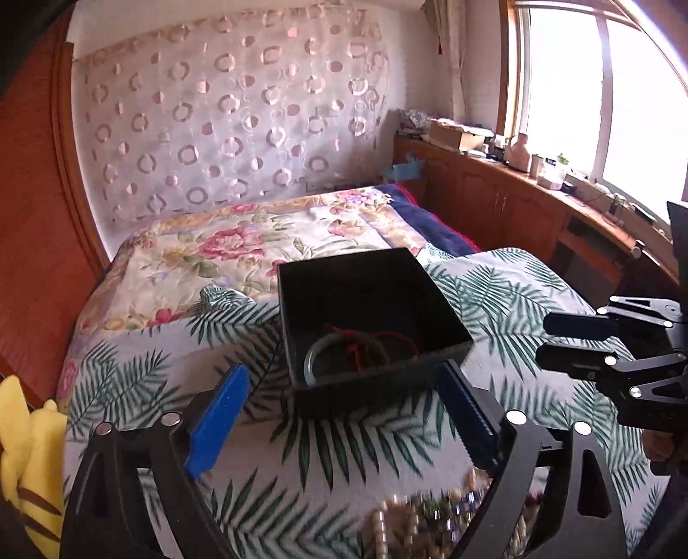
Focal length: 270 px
[request] Would the floral quilt at pixel (x=241, y=245) be more than 60 in from the camera in this shot? Answer yes or no.
[reply] No.
[request] Which has the lower depth value, the black open box at pixel (x=443, y=318) or the point at (x=211, y=146)?
[reply] black open box at pixel (x=443, y=318)
[request] how far behind the point at (x=207, y=318), depth-wise, is the point at (x=442, y=284), in inches? A rough figure will do. Leave out the unit.
[reply] 2
